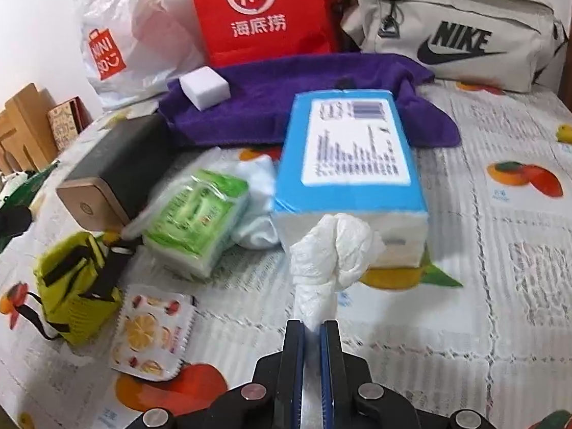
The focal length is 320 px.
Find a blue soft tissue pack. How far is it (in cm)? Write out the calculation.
Pixel: (350, 157)
Opposite edges: (276, 176), (420, 179)
Apparent size = √((420 - 276)² + (179 - 176)²) = 144 px
Actual size ≈ 8.7 cm
Distance from the camera = focal length × actual size / apparent size = 320 × 8.7 / 144 = 19.3 cm
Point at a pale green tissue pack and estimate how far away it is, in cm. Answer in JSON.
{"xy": [198, 219], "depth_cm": 20.5}
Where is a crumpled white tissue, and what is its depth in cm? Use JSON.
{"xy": [331, 254], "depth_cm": 12.0}
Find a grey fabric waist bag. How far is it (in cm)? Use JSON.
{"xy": [452, 30], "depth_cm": 34.2}
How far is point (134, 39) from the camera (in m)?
0.376
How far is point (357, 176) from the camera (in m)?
0.181
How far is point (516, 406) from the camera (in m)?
0.134
